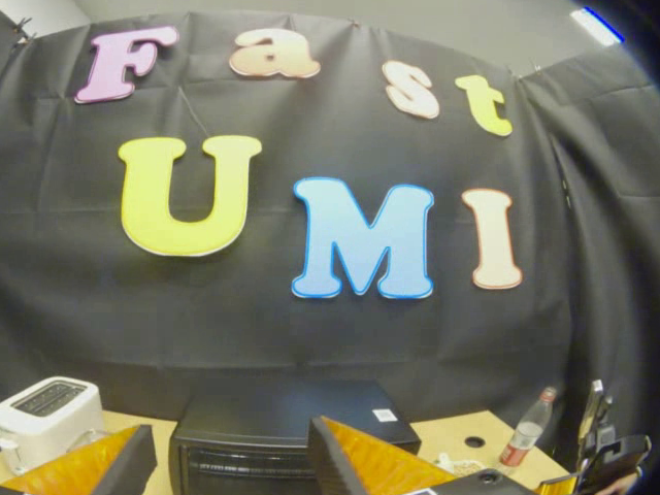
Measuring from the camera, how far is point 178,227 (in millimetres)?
669

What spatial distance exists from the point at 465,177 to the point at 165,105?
2.702ft

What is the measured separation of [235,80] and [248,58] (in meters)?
0.110

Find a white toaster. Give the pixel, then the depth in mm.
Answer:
(45, 416), 292 mm

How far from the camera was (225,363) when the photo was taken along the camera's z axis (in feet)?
2.234

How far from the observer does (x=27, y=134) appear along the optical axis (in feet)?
1.818

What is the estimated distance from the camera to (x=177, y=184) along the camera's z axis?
689 millimetres

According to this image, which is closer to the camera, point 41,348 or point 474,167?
point 41,348

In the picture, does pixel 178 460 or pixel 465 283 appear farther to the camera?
pixel 465 283

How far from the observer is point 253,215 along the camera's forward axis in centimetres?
71.6

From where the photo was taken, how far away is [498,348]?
83.2 centimetres

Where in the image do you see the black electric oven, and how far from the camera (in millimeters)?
(285,426), 397 millimeters

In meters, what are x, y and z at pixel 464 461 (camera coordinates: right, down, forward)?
(0.335, 0.473, 0.516)

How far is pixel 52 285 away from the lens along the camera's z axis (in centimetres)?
56.6

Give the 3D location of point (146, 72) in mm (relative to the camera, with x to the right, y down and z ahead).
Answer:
(-439, -565, 682)

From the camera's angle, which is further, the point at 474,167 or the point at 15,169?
the point at 474,167

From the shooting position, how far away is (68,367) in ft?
1.854

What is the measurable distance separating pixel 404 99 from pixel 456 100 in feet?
0.640

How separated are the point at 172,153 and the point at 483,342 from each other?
96.7 centimetres
